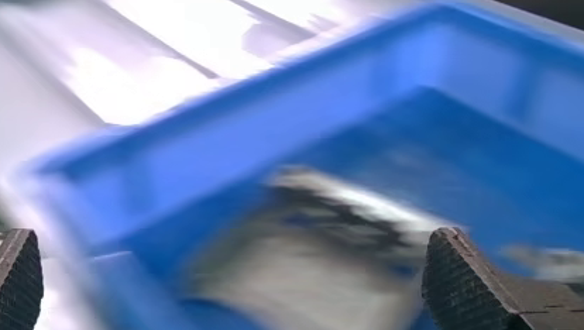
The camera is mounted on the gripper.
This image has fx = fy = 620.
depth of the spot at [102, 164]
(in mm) 352 millimeters
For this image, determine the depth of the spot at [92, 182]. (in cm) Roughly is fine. 35 centimeters
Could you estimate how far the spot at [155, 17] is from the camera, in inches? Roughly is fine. 25 inches
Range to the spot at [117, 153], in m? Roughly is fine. 0.36 meters
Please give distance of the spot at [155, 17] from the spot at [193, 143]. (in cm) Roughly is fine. 29 centimeters
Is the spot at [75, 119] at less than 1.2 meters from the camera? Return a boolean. True
